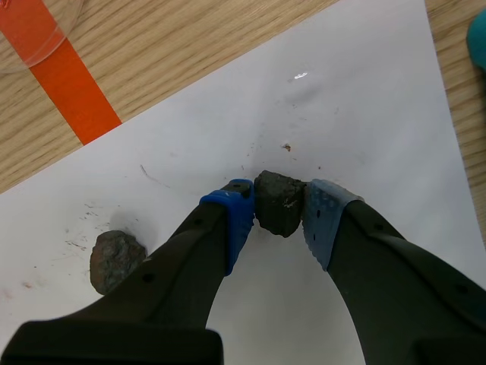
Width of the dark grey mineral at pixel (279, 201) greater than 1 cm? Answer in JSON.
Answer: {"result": true}
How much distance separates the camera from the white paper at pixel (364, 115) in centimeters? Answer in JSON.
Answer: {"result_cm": 11.4}
